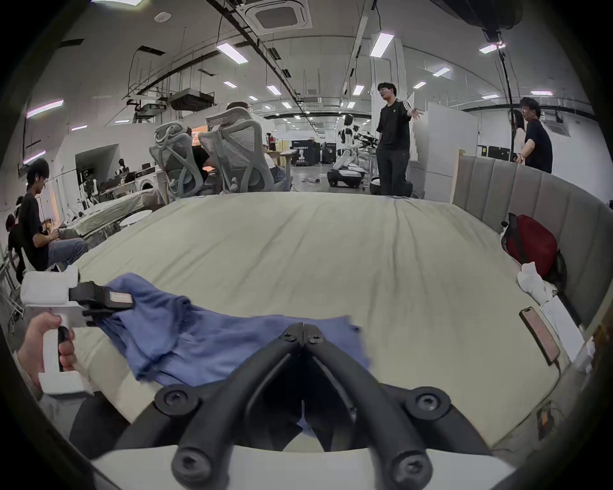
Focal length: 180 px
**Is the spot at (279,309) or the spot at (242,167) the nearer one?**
the spot at (279,309)

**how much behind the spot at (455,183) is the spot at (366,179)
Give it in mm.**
about 2896 millimeters

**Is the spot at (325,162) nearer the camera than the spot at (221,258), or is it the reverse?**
the spot at (221,258)

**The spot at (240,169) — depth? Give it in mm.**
about 1159 millimeters

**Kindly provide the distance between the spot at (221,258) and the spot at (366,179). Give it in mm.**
about 3988 millimeters

